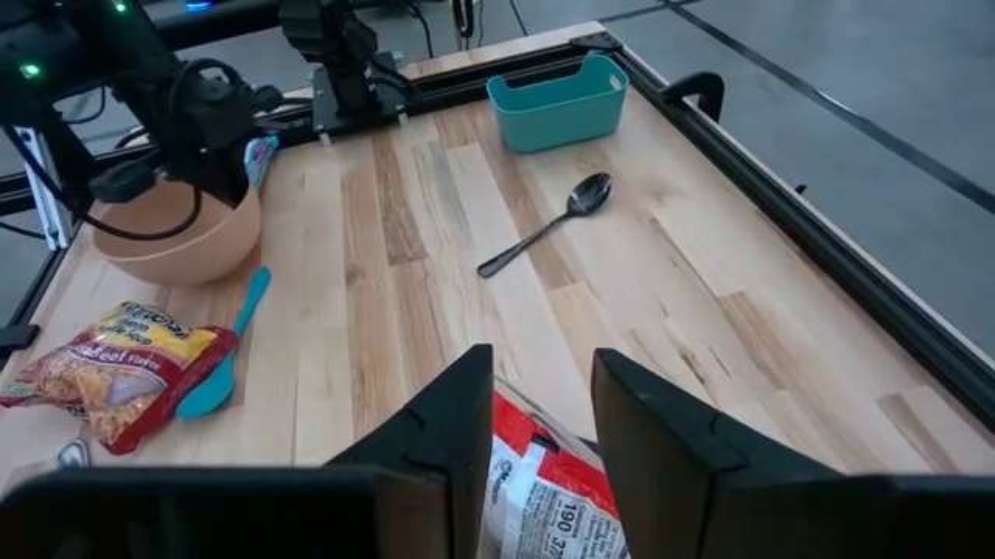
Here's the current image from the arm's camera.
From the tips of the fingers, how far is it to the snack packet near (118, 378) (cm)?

40.2 cm

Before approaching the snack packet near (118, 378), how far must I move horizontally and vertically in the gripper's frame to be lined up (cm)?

left 29.6 cm, down 14.5 cm

